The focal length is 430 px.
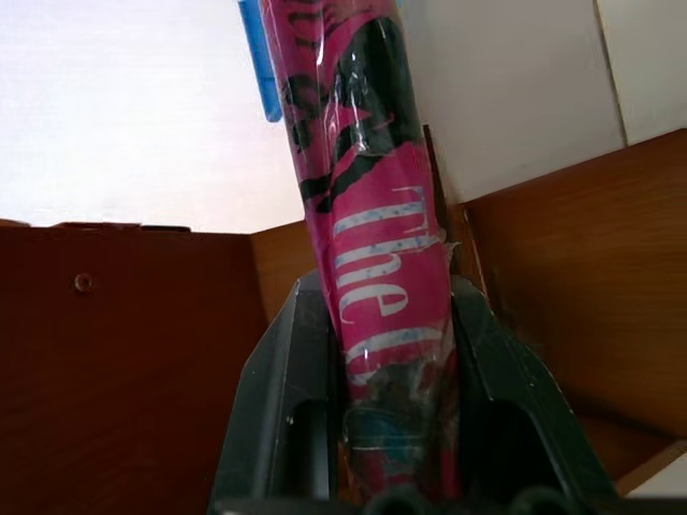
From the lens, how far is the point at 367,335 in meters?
0.062

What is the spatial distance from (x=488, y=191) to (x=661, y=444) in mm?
201

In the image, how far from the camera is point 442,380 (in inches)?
2.48

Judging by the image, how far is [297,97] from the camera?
0.221 ft

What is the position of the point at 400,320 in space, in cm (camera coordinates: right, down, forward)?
(0.8, 0.9, 6.1)

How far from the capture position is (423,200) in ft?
0.209

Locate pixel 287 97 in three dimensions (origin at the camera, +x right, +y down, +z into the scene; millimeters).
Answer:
(-9, -26, 68)

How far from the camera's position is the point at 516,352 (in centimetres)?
6.5

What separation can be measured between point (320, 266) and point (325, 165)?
0.63 inches

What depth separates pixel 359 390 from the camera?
0.063 m

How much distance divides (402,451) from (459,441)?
0.010 metres

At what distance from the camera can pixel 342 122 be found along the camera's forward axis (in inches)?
2.50

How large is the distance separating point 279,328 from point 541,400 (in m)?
0.040

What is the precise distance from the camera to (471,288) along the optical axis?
0.079 metres

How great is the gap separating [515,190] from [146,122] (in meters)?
0.524

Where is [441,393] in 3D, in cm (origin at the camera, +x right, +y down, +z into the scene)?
(1.5, 2.0, 6.3)

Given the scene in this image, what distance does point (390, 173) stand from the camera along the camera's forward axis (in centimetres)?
6.2

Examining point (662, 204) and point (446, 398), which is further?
point (662, 204)

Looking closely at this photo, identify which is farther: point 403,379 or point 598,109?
point 598,109

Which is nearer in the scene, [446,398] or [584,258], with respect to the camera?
[446,398]
